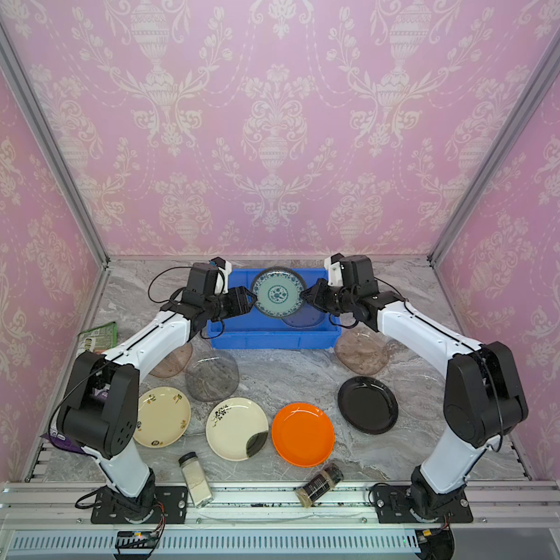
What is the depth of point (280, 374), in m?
0.956
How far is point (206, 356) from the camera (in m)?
0.995
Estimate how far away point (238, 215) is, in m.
1.132
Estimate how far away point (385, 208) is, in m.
1.113
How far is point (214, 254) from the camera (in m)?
1.271
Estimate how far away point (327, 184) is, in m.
1.043
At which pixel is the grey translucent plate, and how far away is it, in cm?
(212, 374), 95.6 cm
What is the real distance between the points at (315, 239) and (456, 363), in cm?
78.3
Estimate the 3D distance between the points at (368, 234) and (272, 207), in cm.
35.5
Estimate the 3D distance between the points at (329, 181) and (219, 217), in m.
0.365
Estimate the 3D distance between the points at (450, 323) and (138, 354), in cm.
94.7
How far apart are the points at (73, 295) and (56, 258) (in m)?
0.149
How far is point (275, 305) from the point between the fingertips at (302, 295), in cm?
7.6
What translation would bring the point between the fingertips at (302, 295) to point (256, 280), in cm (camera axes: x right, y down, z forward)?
-12.0, -4.0, 2.0
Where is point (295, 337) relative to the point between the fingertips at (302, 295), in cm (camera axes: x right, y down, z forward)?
-1.1, 12.0, 5.8
